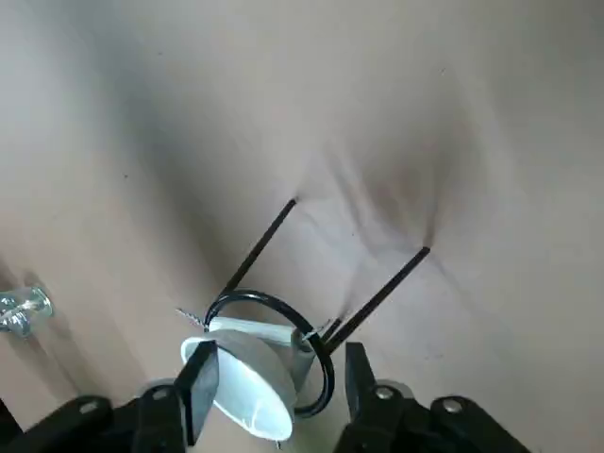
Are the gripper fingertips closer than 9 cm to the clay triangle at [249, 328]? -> yes
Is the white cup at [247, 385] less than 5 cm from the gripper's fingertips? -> yes
